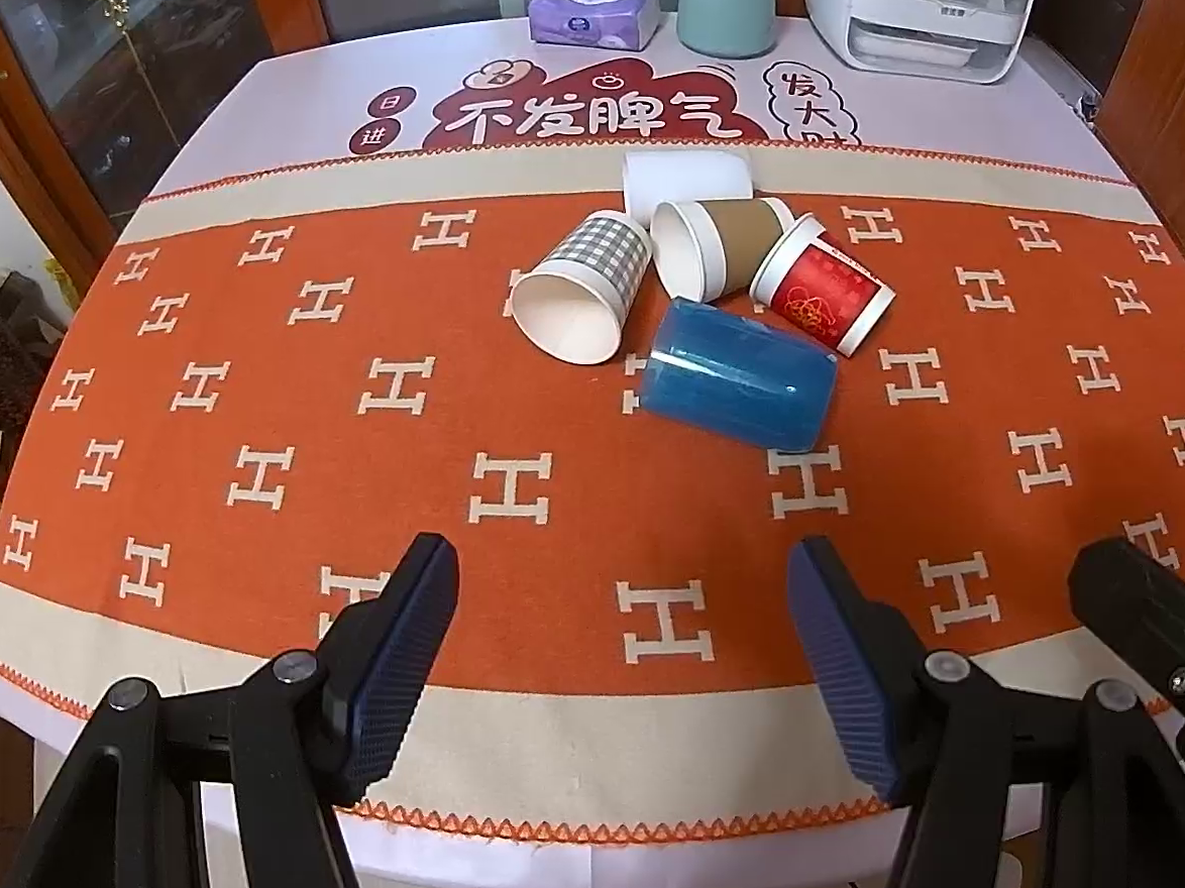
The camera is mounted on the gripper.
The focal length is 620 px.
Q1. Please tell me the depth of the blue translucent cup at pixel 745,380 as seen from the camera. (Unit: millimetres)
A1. 339 millimetres

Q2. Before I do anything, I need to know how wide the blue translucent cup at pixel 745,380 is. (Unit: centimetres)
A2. 6.7 centimetres

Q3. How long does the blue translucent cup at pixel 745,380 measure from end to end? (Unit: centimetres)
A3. 10.6 centimetres

